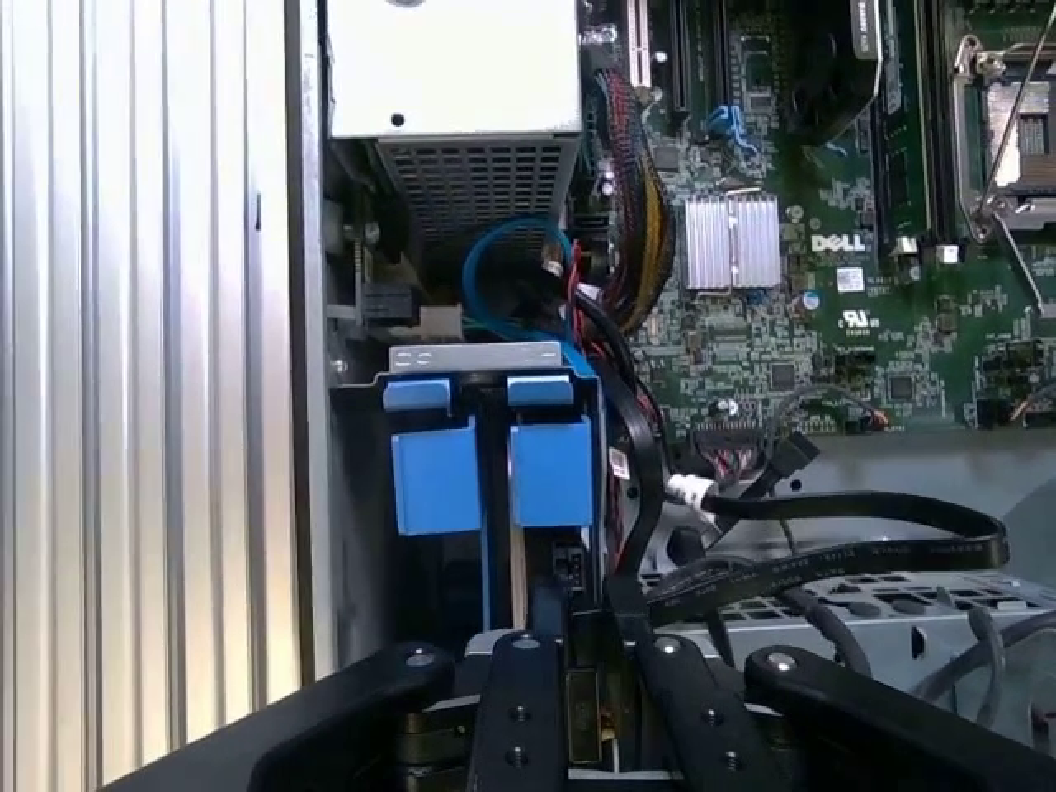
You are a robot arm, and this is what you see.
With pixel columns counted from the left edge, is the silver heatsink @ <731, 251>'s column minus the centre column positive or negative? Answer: positive
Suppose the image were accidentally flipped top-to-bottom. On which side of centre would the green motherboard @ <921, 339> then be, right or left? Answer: right
